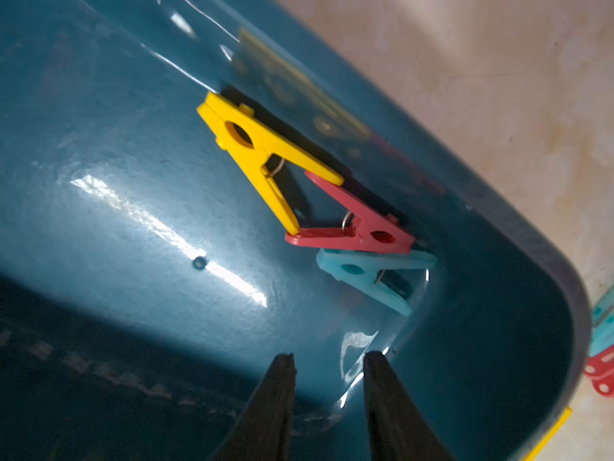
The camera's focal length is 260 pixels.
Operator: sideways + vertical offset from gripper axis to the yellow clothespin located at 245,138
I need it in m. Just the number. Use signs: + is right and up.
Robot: (-0.031, +0.072)
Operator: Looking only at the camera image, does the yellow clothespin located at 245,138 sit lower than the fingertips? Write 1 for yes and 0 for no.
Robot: 0
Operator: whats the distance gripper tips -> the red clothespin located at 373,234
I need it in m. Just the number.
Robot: 0.055
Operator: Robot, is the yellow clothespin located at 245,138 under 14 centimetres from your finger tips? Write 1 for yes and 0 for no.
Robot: 1
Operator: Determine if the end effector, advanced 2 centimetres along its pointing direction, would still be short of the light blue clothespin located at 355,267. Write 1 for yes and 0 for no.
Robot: 1
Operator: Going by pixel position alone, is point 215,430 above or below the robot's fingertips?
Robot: below
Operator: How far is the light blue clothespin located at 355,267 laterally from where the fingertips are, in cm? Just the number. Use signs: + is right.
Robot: +1.4
